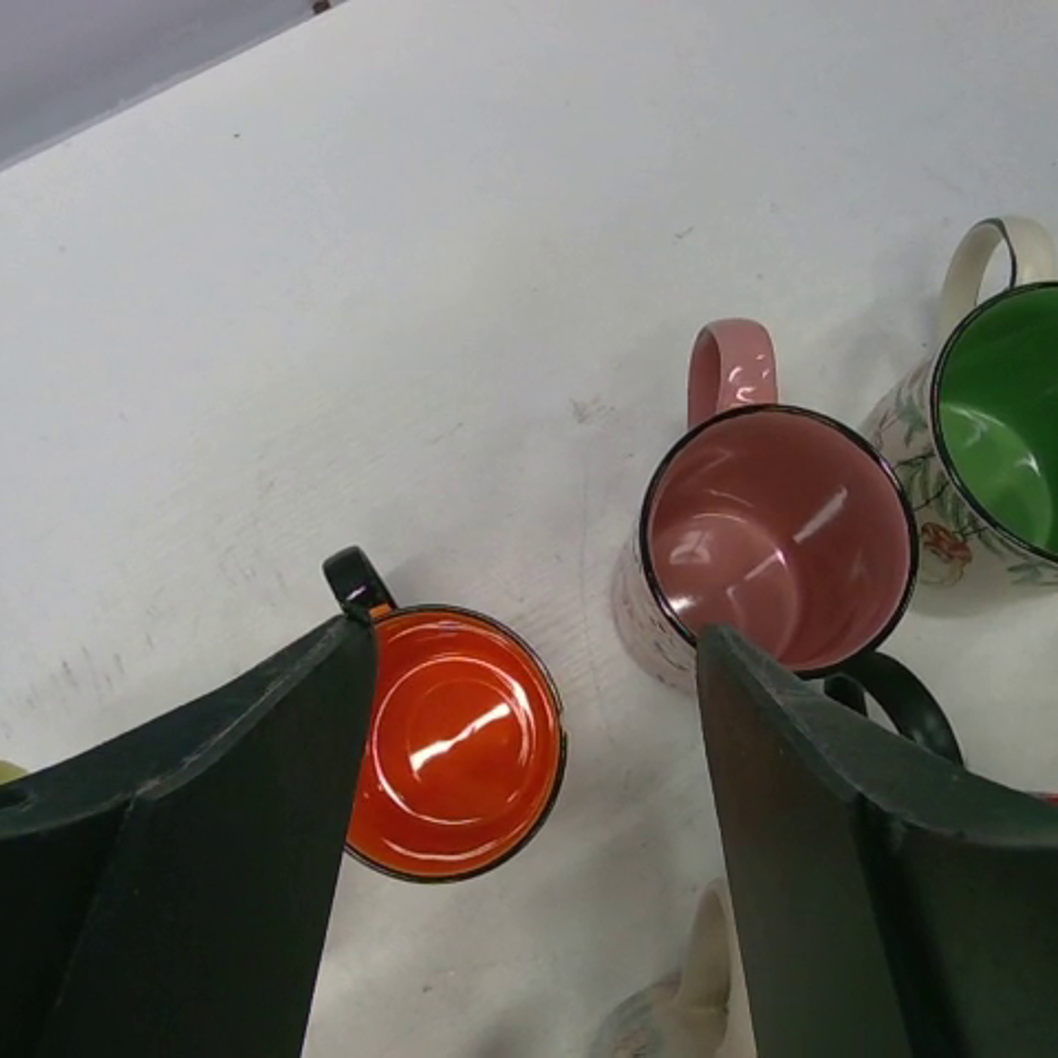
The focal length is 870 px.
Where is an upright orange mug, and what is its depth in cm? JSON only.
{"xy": [450, 748], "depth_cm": 35.7}
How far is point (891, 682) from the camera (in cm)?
28.0
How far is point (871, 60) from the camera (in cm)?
44.2
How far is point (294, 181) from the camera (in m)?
0.421
